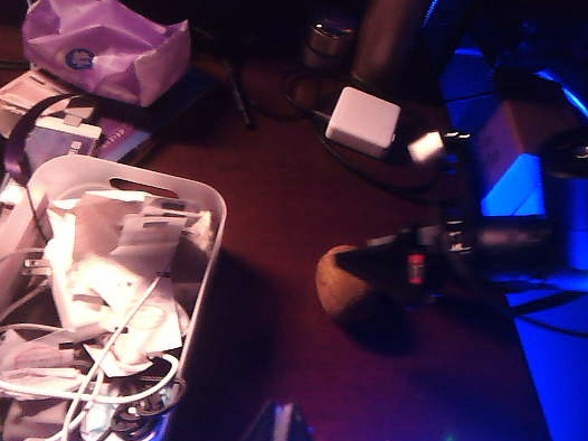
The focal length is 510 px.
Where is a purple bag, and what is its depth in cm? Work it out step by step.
Location: (104, 45)
Opposite edges: (85, 89), (123, 4)
Size in pixels = sqrt((123 - 85)^2 + (89 - 4)^2) = 93 px
Real size ≈ 9.4 cm
Distance = focal length * real size / size in pixels = 510 * 9.4 / 93 = 51.5 cm
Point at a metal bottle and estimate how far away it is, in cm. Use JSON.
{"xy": [395, 6], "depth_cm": 59.4}
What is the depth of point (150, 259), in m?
0.39
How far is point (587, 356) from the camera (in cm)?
146.7
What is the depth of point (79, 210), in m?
0.37
